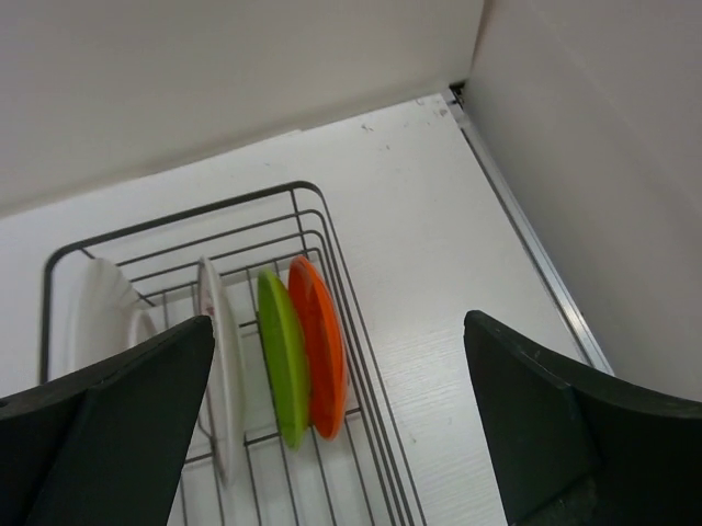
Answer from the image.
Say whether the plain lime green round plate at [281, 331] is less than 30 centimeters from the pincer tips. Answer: Yep.
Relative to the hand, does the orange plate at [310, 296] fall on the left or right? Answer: Left.
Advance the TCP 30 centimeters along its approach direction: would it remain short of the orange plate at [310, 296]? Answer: Nope.
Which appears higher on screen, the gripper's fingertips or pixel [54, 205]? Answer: Pixel [54, 205].
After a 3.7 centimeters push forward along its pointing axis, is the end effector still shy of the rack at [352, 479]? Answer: Nope.
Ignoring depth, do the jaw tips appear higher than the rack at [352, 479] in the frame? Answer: Yep.
